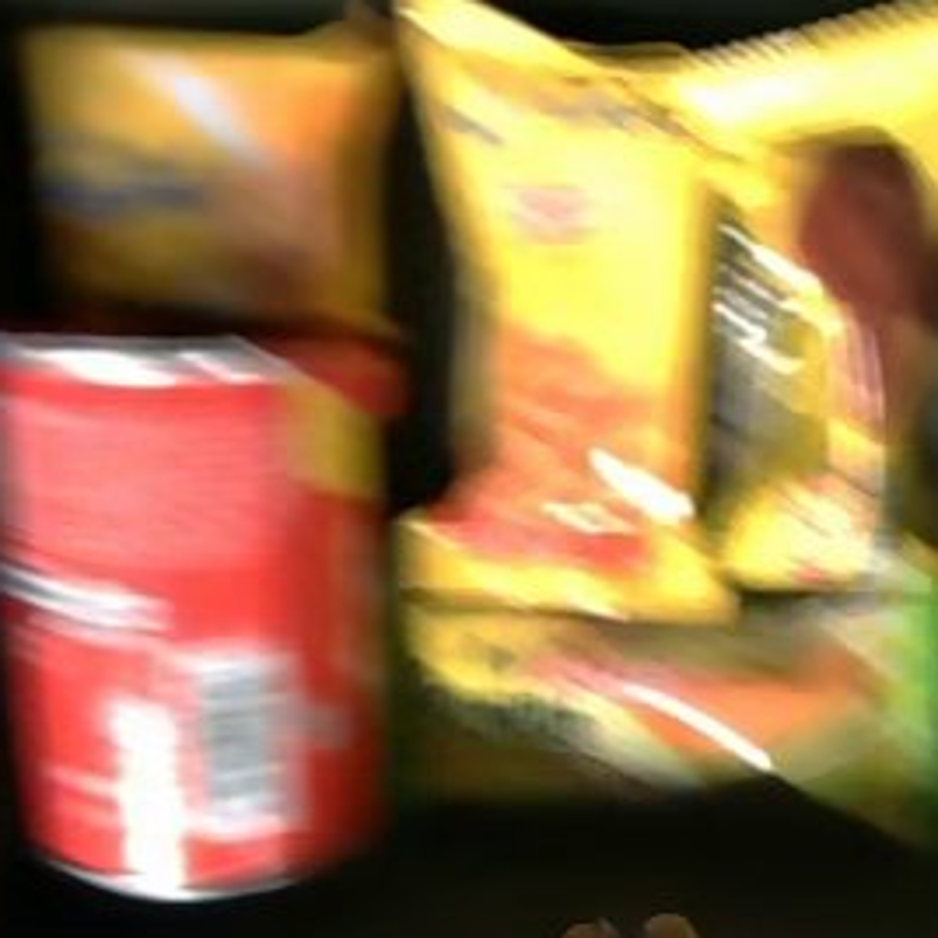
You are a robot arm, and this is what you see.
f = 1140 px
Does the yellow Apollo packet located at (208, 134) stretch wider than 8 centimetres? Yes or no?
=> no
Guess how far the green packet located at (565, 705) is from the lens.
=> 24.2 centimetres
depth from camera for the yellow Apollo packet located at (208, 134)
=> 21.3 centimetres
